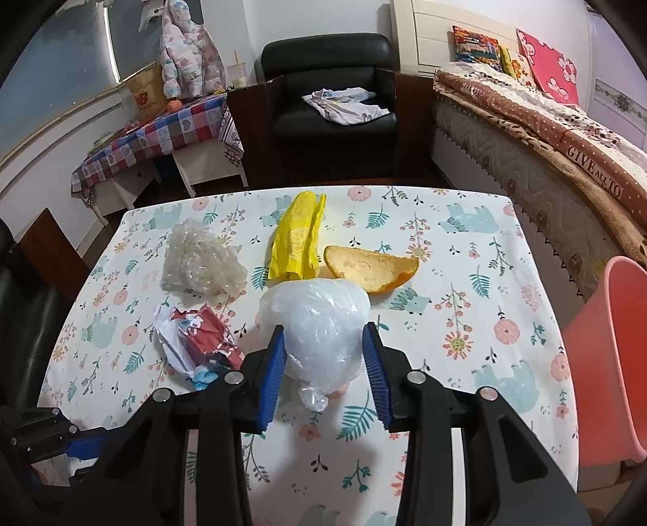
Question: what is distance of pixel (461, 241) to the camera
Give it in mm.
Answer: 201 mm

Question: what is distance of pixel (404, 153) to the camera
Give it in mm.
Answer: 1066 mm

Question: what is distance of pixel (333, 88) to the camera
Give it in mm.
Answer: 1156 mm

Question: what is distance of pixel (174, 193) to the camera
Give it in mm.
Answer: 1402 mm

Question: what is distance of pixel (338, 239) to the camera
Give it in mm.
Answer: 218 mm

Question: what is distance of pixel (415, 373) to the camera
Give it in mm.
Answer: 77 mm

